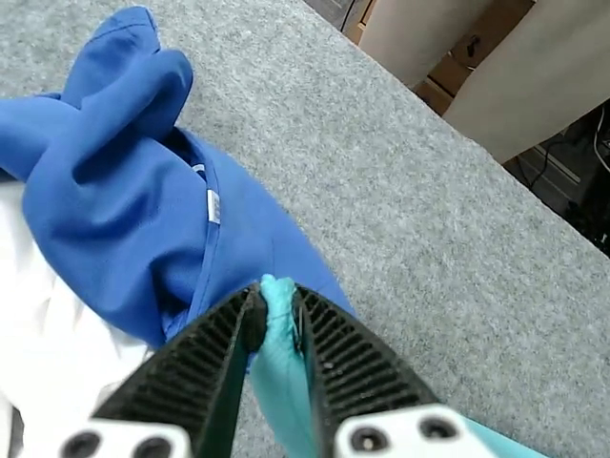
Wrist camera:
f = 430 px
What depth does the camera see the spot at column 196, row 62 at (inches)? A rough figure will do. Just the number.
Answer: 11
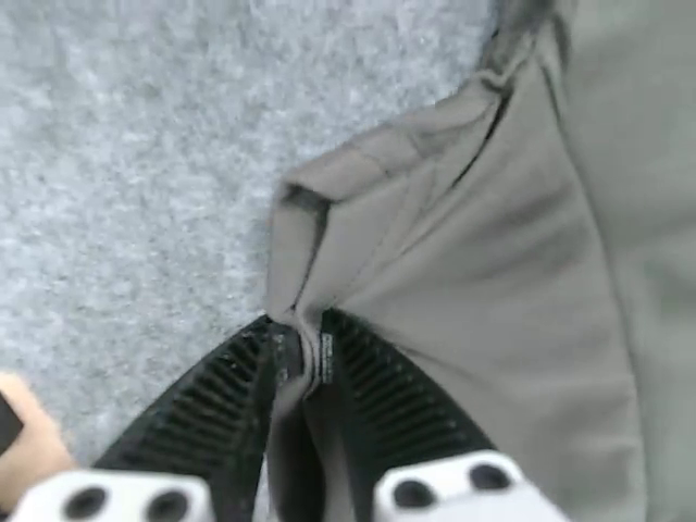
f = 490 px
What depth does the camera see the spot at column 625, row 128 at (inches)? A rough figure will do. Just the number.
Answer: 4
